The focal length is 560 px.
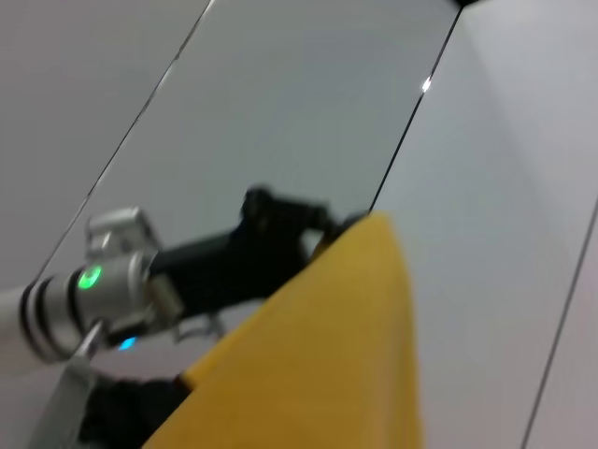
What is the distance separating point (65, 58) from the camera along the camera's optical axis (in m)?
0.740

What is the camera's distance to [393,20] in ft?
3.361

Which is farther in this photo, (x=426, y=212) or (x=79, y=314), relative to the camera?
(x=426, y=212)

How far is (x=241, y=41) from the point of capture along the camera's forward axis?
34.34 inches

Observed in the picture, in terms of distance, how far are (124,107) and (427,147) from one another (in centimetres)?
48.7

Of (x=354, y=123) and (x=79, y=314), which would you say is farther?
(x=354, y=123)

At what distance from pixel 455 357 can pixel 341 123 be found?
17.56 inches

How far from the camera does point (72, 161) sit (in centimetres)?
74.4

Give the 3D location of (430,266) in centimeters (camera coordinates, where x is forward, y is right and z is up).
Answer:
(83.0, 18.3, -5.9)

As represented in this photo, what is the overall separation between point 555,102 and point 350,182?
1.117 ft

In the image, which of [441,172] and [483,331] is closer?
[483,331]

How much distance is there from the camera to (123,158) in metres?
0.779

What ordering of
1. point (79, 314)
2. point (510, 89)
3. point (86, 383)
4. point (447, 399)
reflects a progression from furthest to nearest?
point (510, 89)
point (447, 399)
point (86, 383)
point (79, 314)

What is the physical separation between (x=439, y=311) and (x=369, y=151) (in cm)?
34.4

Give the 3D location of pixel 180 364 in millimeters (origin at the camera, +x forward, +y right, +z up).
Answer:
(827, -181, -201)

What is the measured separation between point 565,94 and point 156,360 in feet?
2.252

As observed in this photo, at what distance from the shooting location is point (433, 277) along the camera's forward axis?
81.4 cm

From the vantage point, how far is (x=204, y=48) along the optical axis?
33.11 inches

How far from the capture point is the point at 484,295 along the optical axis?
73.2 centimetres

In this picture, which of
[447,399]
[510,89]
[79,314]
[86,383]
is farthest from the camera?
[510,89]

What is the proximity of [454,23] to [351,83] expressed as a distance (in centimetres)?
24.6

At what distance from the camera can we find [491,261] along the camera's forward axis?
75.6 centimetres

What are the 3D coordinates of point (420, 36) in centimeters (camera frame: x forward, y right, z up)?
(105.5, 21.2, 35.0)
